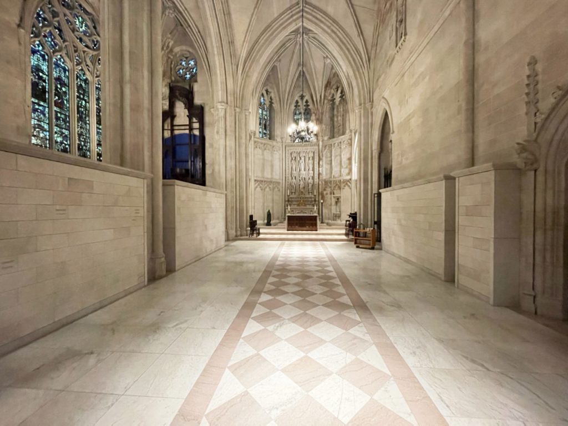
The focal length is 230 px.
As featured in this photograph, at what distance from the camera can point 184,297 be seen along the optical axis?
380 centimetres

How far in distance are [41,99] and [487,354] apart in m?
14.3

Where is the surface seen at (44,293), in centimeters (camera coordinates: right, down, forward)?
(-279, 94, 272)

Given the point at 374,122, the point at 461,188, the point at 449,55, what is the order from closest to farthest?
1. the point at 461,188
2. the point at 449,55
3. the point at 374,122

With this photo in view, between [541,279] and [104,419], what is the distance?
203 inches

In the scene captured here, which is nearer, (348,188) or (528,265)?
(528,265)

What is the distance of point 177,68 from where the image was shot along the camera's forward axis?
14734mm

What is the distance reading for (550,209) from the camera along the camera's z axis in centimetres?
326

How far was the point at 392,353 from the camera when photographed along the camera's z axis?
7.54ft

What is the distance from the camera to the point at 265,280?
4738mm

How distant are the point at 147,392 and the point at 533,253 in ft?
16.5

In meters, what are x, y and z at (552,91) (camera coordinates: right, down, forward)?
(3.72, -1.68, 3.24)

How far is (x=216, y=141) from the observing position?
1097cm

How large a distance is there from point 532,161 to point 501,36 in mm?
2399

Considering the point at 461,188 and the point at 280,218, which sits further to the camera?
the point at 280,218

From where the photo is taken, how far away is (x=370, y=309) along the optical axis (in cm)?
334

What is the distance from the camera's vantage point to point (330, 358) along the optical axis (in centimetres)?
220

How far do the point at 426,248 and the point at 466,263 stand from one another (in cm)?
133

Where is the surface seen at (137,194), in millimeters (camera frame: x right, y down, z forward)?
(-2650, -326, 4219)

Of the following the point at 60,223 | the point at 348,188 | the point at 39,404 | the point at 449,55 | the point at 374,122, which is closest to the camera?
the point at 39,404

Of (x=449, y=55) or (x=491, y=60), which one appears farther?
(x=449, y=55)

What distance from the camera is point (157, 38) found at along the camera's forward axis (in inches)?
200

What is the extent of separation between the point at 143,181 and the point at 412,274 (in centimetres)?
587
